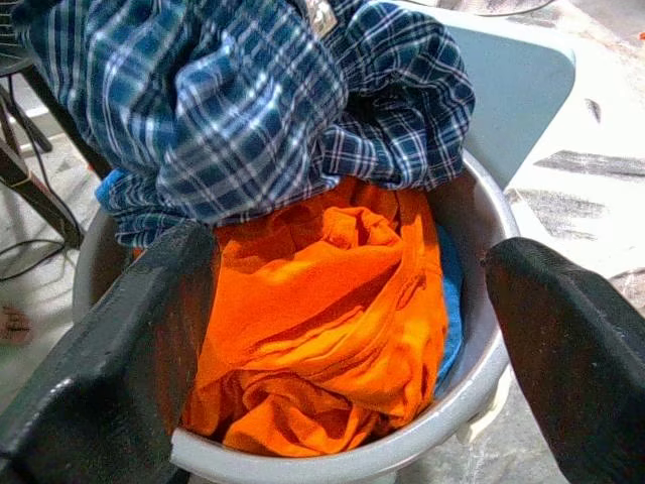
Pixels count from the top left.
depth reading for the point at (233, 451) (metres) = 0.227
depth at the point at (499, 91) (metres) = 0.370
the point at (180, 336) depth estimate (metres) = 0.076
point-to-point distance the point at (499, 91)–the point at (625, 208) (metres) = 0.866
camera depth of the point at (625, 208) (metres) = 1.005
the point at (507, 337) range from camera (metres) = 0.095
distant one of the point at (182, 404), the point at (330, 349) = point at (330, 349)
